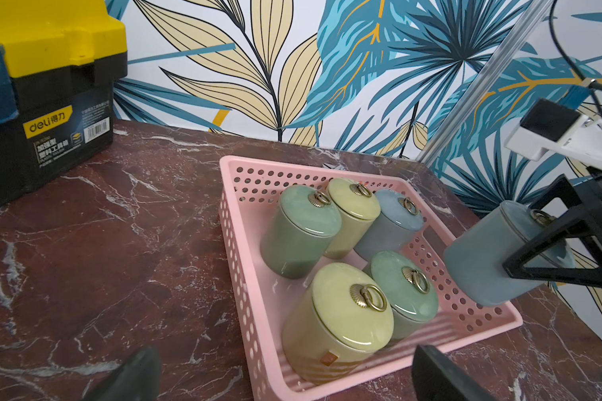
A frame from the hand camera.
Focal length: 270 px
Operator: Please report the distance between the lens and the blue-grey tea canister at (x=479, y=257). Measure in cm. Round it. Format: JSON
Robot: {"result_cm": 29}
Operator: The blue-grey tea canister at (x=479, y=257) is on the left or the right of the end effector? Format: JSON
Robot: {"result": "right"}
